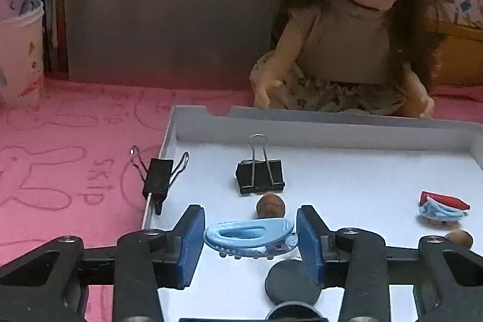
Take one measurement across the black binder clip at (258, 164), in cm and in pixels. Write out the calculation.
Real size ≈ 3.4 cm
Edge pixels: (236, 168), (280, 161)
Size in pixels = √((280 - 236)² + (168 - 161)²) = 45 px
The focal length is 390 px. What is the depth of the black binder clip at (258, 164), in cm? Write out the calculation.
Distance from the camera = focal length · real size / size in pixels = 390 · 3.4 / 45 = 29.5 cm
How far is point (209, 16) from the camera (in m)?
0.411
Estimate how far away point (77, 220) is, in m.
0.240
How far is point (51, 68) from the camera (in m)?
0.401
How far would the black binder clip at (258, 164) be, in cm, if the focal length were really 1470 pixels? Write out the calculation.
Distance from the camera = focal length · real size / size in pixels = 1470 · 3.4 / 45 = 111.1 cm
